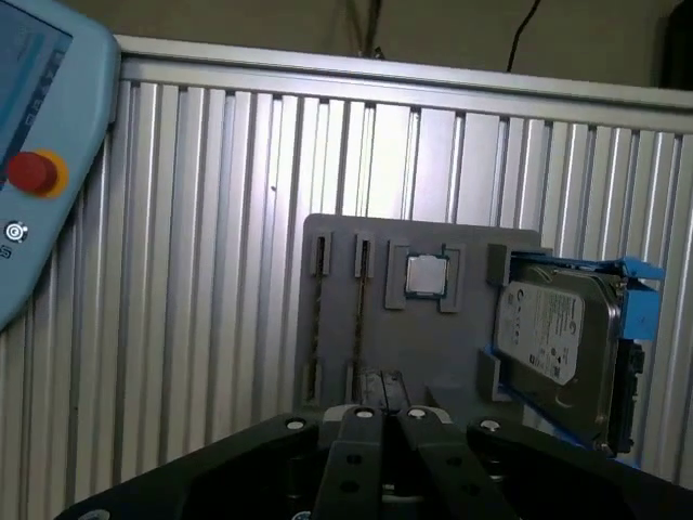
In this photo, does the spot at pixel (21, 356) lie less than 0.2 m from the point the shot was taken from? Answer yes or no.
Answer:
No
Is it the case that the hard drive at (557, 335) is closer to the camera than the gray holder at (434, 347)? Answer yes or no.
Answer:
Yes
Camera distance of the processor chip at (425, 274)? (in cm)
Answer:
Roughly 35.7 cm.
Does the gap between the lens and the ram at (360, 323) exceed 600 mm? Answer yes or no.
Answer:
No
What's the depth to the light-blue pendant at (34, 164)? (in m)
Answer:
It's 0.308 m away.
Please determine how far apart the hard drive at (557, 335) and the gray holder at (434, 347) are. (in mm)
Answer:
Best guess: 116 mm.
